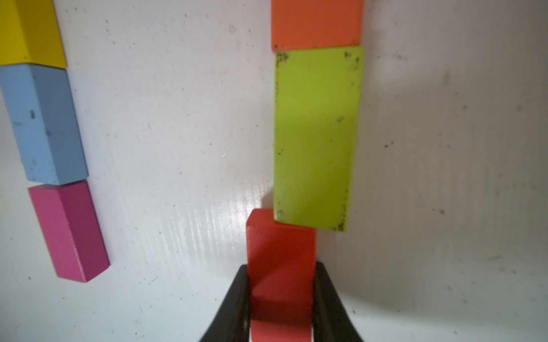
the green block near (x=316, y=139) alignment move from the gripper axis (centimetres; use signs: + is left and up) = (-1.3, 6.4)
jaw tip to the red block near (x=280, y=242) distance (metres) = 0.026
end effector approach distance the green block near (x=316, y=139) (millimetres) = 7
